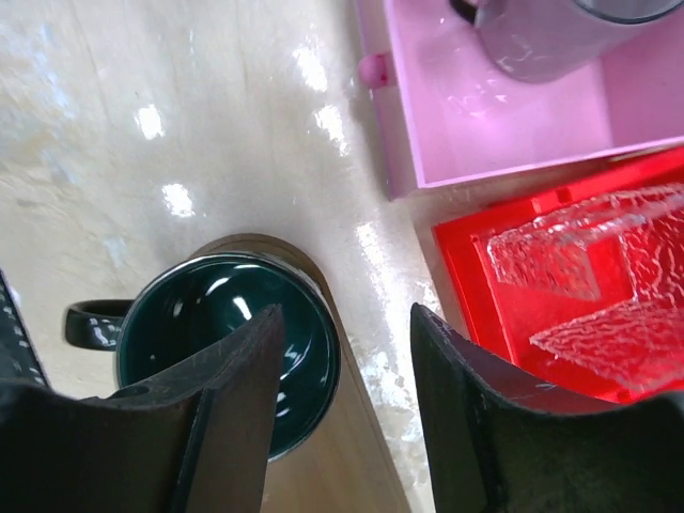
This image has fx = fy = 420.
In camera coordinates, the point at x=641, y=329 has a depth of 251 millimetres.
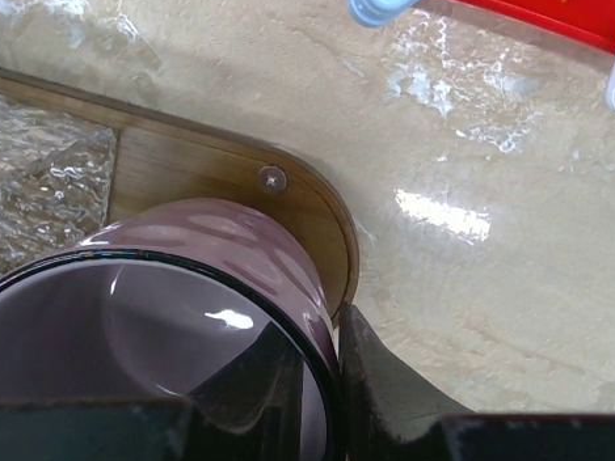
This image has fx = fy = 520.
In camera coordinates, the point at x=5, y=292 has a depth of 105 millimetres.
